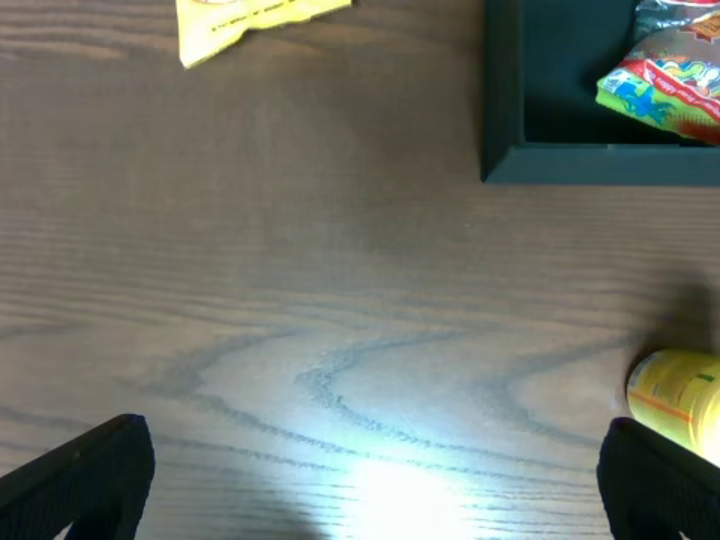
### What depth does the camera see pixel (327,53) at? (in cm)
about 32 centimeters

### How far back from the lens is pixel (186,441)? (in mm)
about 316 millimeters

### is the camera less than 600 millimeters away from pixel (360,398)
yes

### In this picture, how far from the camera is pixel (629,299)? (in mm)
about 299 millimeters

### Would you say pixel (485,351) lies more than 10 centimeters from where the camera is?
yes

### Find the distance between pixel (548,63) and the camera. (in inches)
about 12 inches

